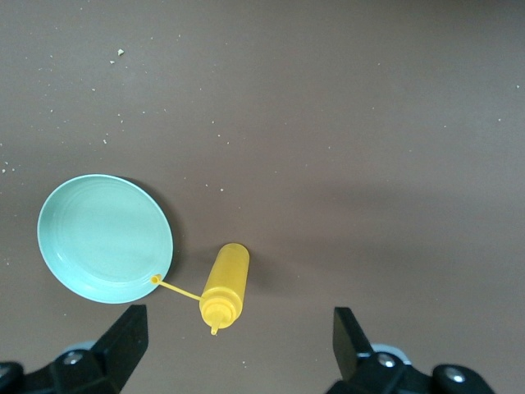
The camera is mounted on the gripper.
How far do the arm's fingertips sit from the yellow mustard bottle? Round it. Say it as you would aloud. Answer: Nineteen centimetres.
